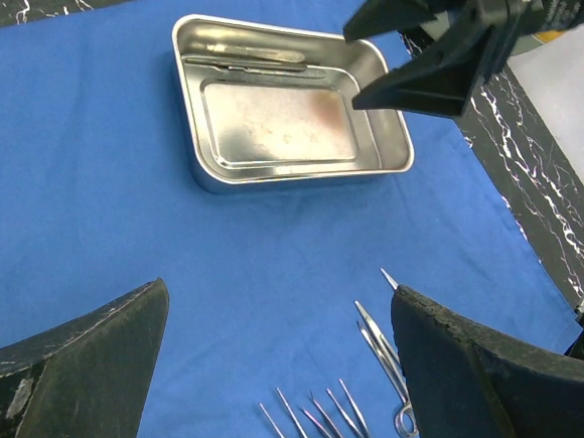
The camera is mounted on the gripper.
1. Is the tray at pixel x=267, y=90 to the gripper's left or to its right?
left
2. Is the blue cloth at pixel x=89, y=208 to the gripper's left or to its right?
left
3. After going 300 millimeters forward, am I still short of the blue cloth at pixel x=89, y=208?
No
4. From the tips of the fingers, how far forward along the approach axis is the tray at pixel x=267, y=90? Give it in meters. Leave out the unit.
0.307
